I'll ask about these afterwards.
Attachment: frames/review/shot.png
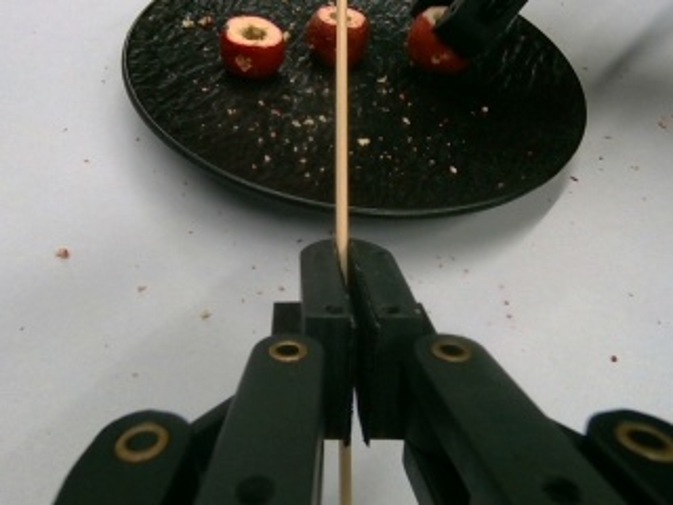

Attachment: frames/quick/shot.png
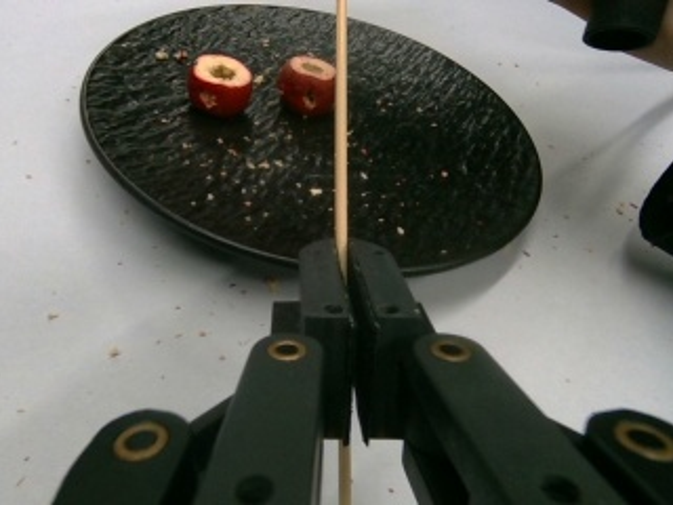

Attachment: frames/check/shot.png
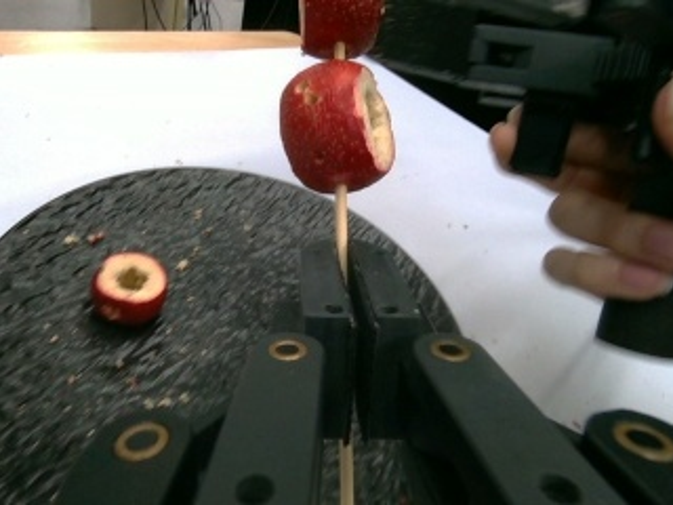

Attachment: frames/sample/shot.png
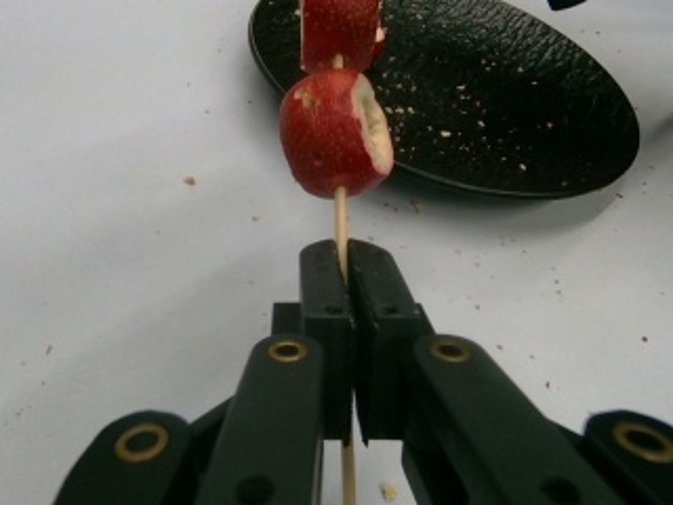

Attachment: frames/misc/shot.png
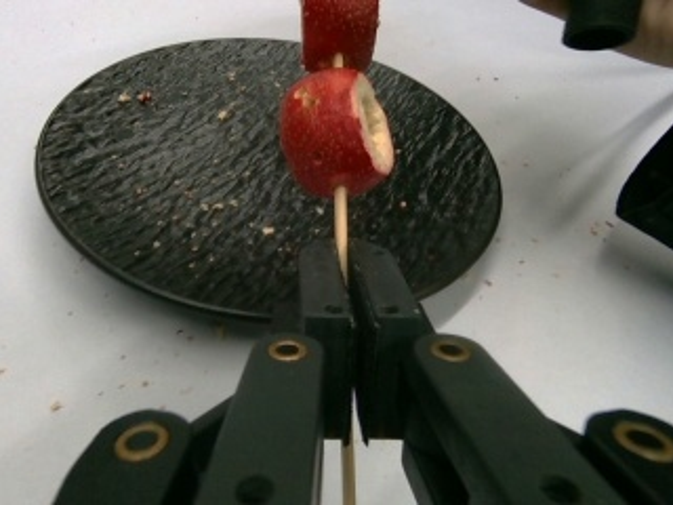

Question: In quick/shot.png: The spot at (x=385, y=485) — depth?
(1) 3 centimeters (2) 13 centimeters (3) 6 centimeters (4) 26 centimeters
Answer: (2)

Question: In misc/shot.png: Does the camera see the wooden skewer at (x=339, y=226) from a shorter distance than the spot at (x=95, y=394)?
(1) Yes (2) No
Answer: (1)

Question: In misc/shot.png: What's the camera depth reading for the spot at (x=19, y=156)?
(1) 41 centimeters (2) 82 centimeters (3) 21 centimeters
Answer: (3)

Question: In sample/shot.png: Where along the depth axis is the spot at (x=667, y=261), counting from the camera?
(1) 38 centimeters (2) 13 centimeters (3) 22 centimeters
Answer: (3)

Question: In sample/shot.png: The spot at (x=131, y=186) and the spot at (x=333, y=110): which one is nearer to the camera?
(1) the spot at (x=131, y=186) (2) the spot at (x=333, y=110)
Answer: (2)

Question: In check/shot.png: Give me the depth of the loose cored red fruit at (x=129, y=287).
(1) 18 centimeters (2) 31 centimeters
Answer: (1)

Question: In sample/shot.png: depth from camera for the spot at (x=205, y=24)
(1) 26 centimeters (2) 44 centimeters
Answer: (1)

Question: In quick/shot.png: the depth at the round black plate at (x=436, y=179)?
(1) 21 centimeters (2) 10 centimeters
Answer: (1)

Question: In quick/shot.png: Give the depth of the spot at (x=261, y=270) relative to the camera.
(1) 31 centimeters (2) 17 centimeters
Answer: (2)

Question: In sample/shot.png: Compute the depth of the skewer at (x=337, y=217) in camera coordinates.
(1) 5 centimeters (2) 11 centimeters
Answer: (2)

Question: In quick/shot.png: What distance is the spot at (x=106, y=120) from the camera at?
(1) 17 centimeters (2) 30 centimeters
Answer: (1)

